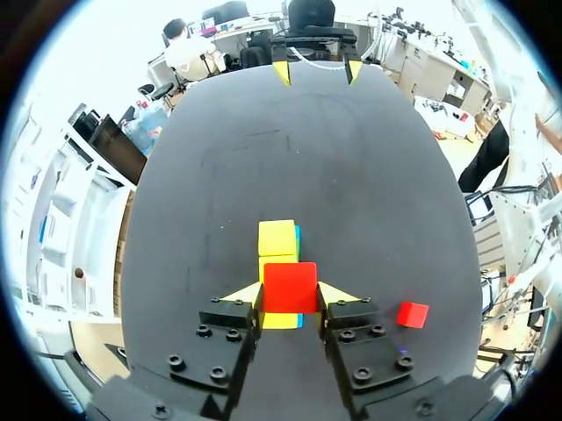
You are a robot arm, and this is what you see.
Depth reading at the red cube at (290, 287)? Report lengths in cm. No need to be exact. Return JSON. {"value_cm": 10}
How broad is the red cube at (290, 287)? Report lengths in cm. No need to be exact. Return JSON. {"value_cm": 3}
